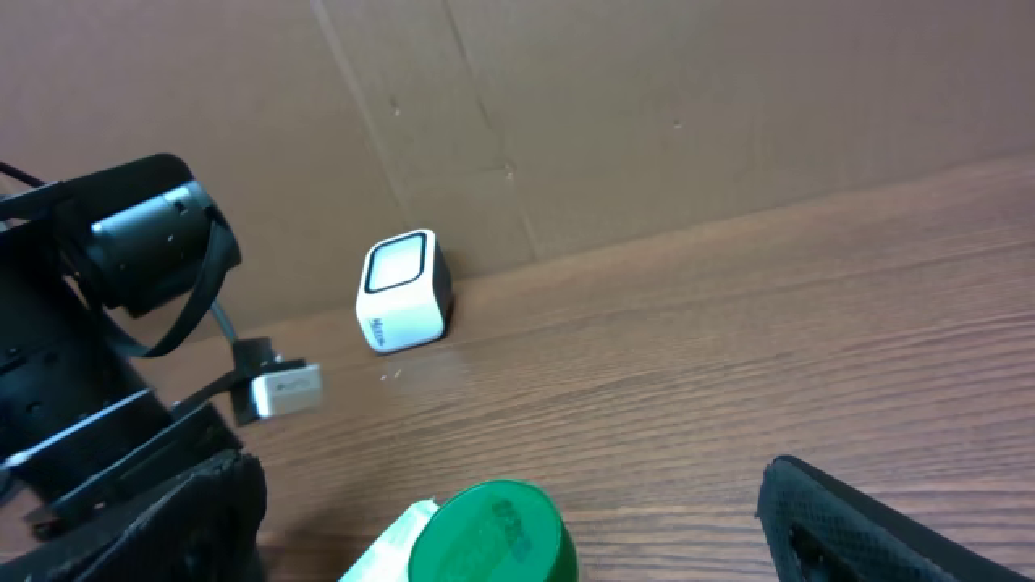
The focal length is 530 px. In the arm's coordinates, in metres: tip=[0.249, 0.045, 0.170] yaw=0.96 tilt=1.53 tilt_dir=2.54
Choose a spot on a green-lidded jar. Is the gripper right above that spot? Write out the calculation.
Green-lidded jar: at (494, 539)
Spot straight below the gripper: below the image
Offset right in the image: about -0.042 m
Offset up in the image: about 0.073 m
Image right, in the arm's axes = (cos(yaw), sin(yaw)) = (cos(0.96), sin(0.96)) = (0.574, 0.819)
Image up, in the arm's axes = (-sin(yaw), cos(yaw)) = (-0.819, 0.574)
Move = offset right * image right + offset up * image up = -0.042 * (0.574, 0.819) + 0.073 * (-0.819, 0.574) = (-0.084, 0.008) m
New position = tip + move = (0.249, 0.045) + (-0.084, 0.008) = (0.165, 0.053) m
Length of the move = sqrt((-0.084)^2 + 0.008^2) = 0.084 m
Lined up (within 0.02 m)? 0.084 >= 0.02, so no
